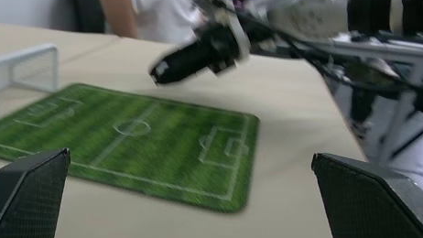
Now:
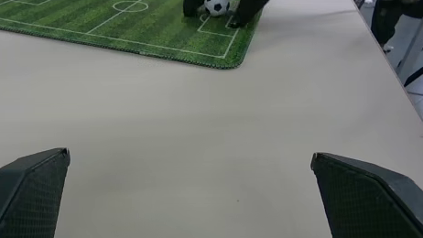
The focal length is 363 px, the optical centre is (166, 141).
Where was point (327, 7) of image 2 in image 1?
[320, 125]
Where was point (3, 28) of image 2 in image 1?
[6, 159]
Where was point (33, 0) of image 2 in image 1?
[37, 120]
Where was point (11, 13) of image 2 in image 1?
[15, 138]
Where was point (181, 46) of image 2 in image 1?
[186, 183]
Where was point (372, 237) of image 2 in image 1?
on the gripper
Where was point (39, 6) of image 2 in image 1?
[43, 129]
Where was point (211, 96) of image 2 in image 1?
out of view
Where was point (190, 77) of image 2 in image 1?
[198, 226]
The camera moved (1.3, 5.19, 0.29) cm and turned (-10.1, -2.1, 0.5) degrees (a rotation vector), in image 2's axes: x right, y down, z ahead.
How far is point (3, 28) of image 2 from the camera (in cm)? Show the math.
Same point in image 1: (6, 159)
Lens distortion: small
With the camera's turn undone = (6, 159) rotated by (10.1, 2.1, -0.5) degrees = (21, 96)
Parallax in y = 96 - 28 = 68 px
Pixels from centre = 96 - 141 = -45 px
Depth = (focal length * move down - pixels from centre * move ahead) / parallax = (363 * 5.19 - (-45) * 0.29) / 68 = (1883.97 - (-13.05)) / 68 = 1897.02 / 68 = 27.9 cm
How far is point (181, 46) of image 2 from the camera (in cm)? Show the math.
Same point in image 1: (186, 183)
Lens distortion: small
With the camera's turn undone = (186, 183) rotated by (10.1, 2.1, -0.5) degrees = (199, 119)
Parallax in y = 119 - 46 = 73 px
Pixels from centre = 119 - 141 = -22 px
Depth = (focal length * move down - pixels from centre * move ahead) / parallax = (363 * 5.19 - (-22) * 0.29) / 73 = (1883.97 - (-6.38)) / 73 = 1890.35 / 73 = 25.9 cm
